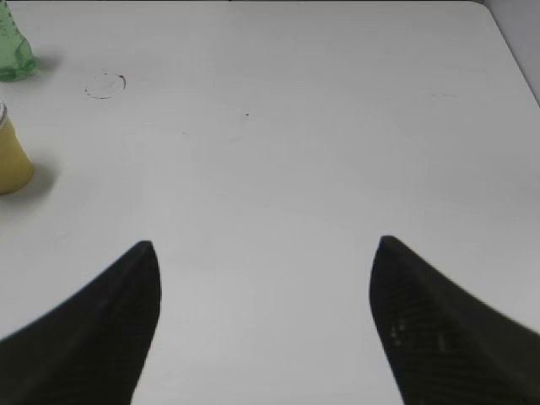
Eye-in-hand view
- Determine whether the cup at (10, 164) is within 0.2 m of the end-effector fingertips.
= nope
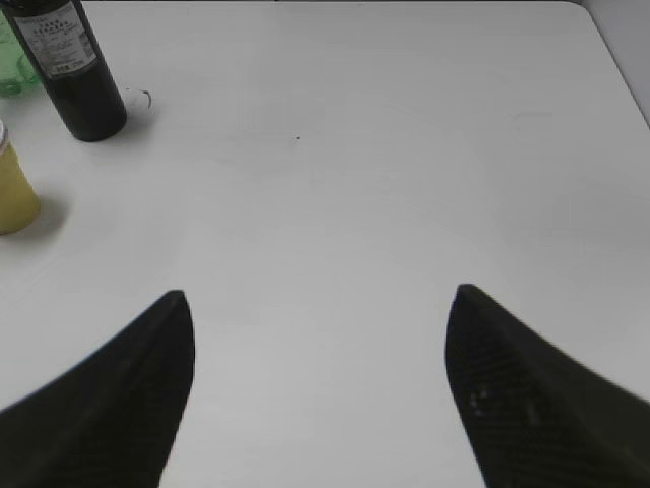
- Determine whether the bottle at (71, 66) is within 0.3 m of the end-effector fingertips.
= nope
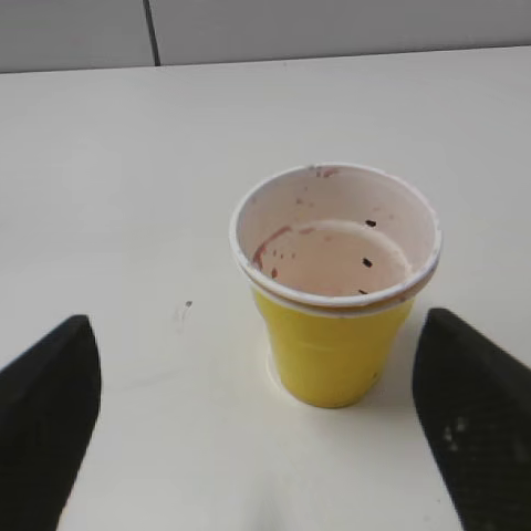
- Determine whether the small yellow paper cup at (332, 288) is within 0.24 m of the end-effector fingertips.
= yep
